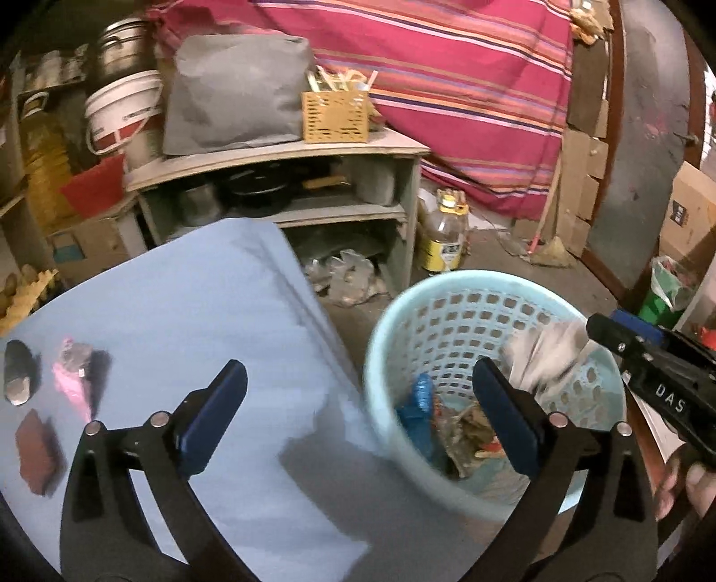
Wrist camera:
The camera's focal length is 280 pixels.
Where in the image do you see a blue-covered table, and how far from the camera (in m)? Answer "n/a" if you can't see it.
(188, 323), 0.244 m
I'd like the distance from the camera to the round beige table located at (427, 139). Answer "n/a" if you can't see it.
n/a
